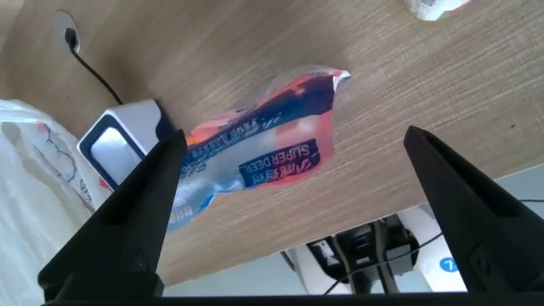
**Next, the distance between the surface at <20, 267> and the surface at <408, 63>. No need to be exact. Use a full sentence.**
As the crow flies, the surface at <20, 267> to the surface at <408, 63> is 56cm.

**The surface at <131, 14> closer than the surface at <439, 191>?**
No

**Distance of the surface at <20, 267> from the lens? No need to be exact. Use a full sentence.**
The estimated depth of the surface at <20, 267> from the camera is 40cm.

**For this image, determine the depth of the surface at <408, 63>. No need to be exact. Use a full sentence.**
Measured from the camera, the surface at <408, 63> is 24cm away.

